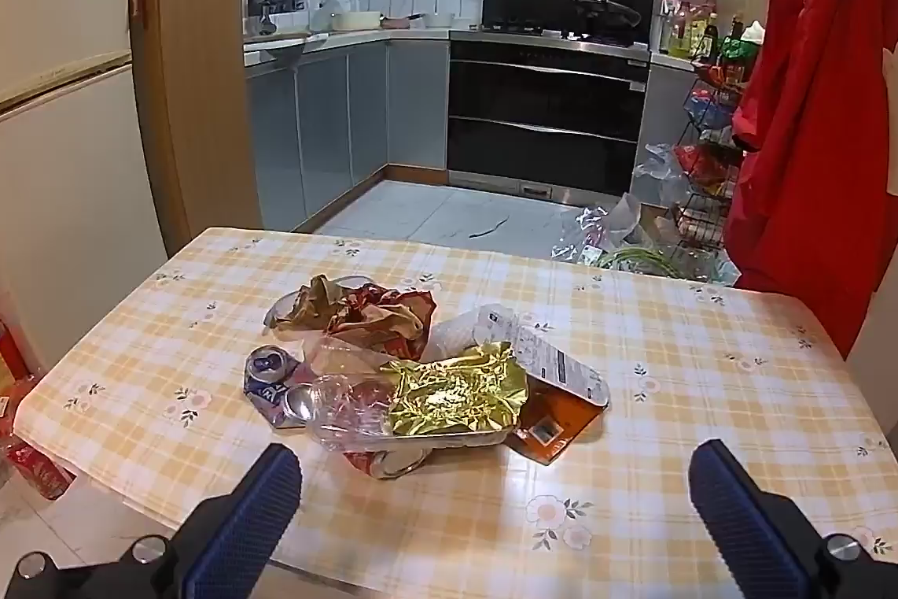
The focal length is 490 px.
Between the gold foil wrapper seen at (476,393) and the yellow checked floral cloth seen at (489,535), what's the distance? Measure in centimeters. Approx. 13.2 cm.
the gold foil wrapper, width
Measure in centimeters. Approx. 12.3 cm.
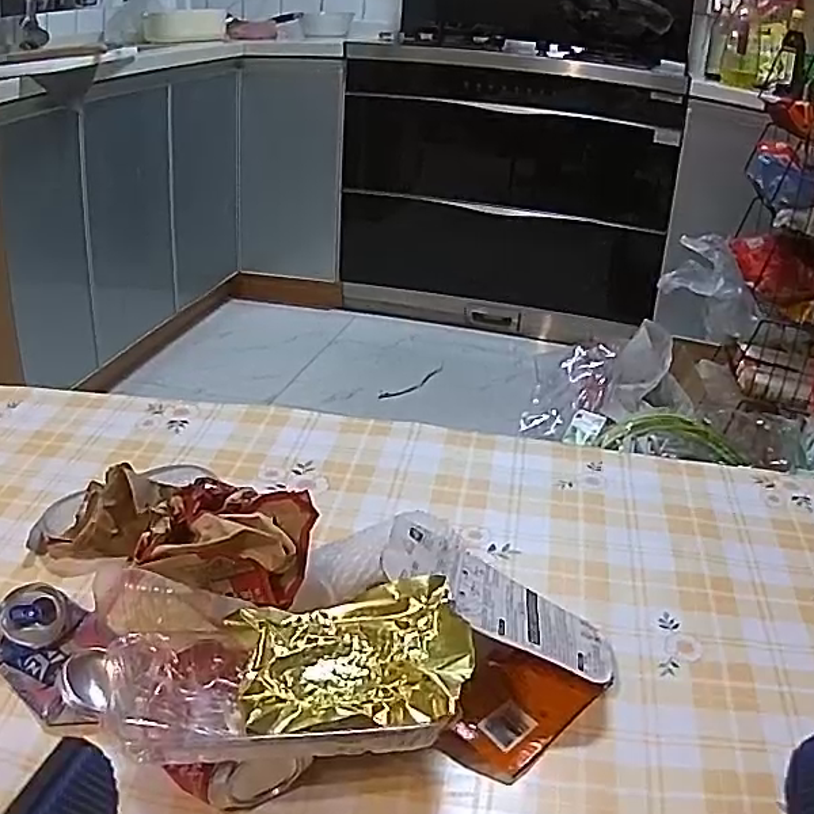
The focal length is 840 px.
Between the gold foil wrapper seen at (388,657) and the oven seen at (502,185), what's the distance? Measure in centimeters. Approx. 192.0 cm.
